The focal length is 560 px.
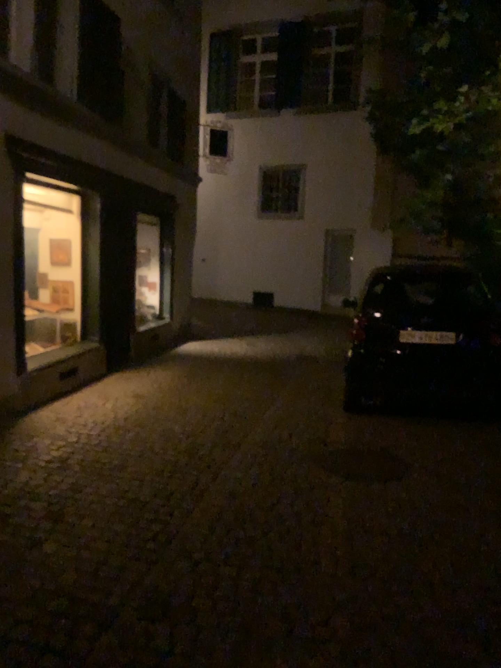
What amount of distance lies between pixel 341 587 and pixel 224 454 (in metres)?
1.94

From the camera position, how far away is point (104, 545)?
118 inches

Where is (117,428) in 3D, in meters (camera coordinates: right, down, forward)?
(-1.16, 0.89, 4.93)

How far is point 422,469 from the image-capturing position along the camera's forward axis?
4219 millimetres

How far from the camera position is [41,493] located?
3.55 metres

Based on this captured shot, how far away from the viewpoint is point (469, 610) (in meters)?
2.50

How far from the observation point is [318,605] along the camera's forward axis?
8.36 ft

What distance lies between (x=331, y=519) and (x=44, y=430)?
2.60 meters

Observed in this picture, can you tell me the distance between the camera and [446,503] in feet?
11.9

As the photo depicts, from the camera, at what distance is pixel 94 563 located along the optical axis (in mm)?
2826

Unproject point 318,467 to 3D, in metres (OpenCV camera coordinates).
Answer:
(0.52, 1.07, 4.28)

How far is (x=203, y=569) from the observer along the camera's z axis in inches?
111

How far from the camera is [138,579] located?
272 centimetres

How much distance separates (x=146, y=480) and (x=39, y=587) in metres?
1.32

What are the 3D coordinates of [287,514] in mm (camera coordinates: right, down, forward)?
(231, 1155, 3465)
